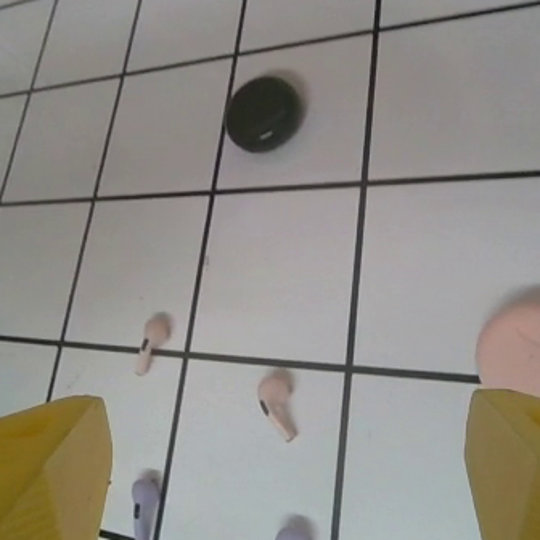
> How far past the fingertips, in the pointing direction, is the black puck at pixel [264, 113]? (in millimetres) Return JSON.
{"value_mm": 293}
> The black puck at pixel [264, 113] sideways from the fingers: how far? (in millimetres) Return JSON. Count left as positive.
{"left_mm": 8}
